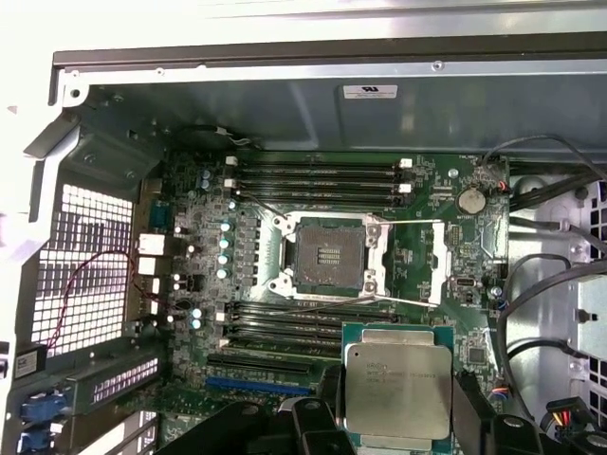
<question>The cpu at (397,387): more than 10 inches from the lens or not?</question>
<answer>no</answer>
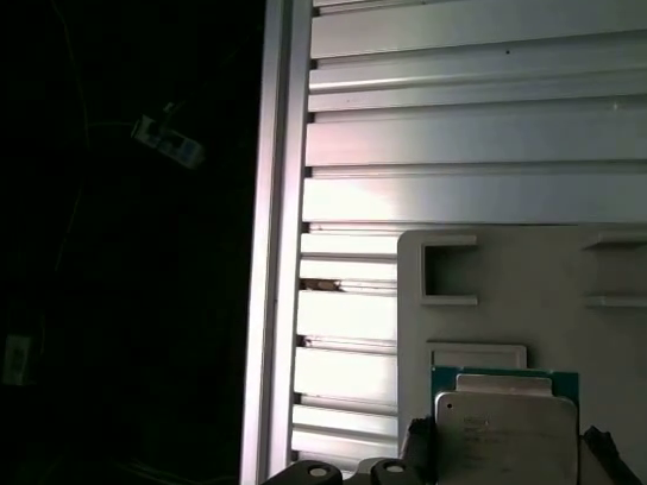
<question>The point at (482,301): more than 7 inches from the lens or not?</question>
<answer>yes</answer>
